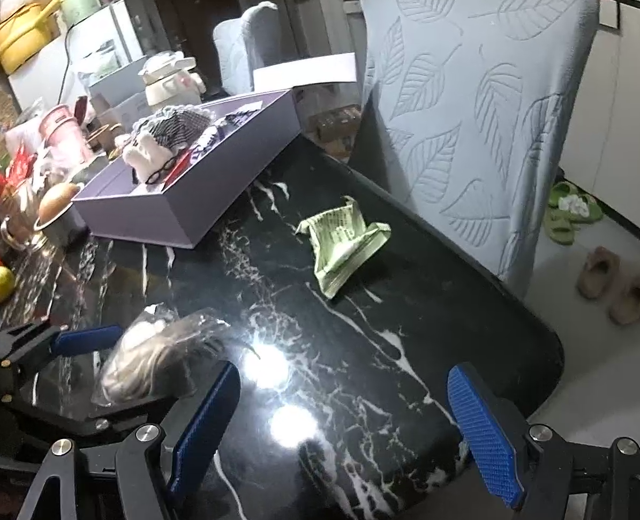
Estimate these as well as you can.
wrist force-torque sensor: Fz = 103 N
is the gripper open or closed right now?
It's open, with the jaws spread wide apart.

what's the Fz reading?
103 N

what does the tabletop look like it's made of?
It looks like polished black marble with white veins.

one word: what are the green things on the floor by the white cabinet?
Slippers

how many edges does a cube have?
12 edges

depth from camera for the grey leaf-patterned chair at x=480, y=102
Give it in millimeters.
379 mm

